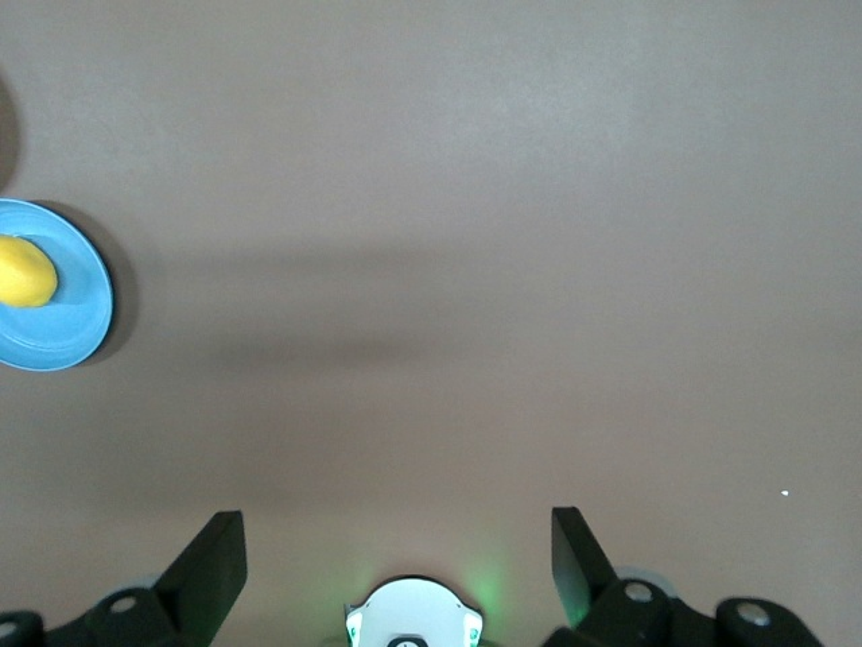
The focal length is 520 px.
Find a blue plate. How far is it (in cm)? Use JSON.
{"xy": [68, 324], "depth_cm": 60.9}
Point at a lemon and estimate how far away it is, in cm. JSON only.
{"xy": [24, 271], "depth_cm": 54.8}
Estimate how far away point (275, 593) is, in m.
0.732
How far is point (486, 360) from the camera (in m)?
0.616
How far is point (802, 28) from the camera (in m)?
0.502
